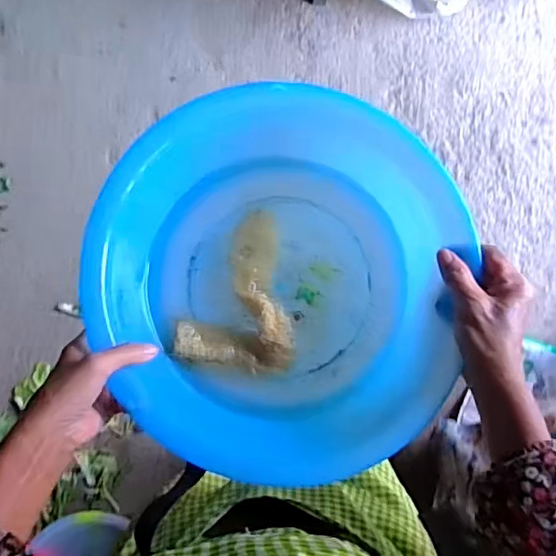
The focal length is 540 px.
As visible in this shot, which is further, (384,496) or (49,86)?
(49,86)

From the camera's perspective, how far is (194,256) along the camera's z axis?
0.558 meters

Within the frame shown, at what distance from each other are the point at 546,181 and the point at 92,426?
1.300m

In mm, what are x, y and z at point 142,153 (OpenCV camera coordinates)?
(-121, -112, 488)

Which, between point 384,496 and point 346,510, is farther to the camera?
point 384,496

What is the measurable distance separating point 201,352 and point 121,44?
1118 mm

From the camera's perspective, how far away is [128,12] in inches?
54.82

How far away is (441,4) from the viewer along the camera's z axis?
135.6 centimetres

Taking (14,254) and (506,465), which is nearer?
(506,465)

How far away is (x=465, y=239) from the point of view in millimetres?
486

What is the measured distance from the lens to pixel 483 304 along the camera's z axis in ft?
1.467

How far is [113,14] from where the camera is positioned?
1.388m

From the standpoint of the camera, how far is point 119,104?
1374 mm

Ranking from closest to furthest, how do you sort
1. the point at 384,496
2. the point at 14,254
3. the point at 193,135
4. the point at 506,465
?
the point at 506,465, the point at 193,135, the point at 384,496, the point at 14,254

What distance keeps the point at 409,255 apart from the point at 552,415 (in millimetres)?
816

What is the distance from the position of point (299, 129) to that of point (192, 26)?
3.490ft

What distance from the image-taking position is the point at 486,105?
55.02 inches

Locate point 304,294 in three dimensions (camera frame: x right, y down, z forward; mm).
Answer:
(28, 17, 584)

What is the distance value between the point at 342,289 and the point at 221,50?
40.87 inches

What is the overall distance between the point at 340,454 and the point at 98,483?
0.968 meters

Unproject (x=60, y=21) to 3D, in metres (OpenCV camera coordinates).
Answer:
(-0.552, -0.650, 1.382)

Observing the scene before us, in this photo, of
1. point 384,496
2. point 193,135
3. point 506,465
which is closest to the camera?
point 506,465

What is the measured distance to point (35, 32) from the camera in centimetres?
137.7
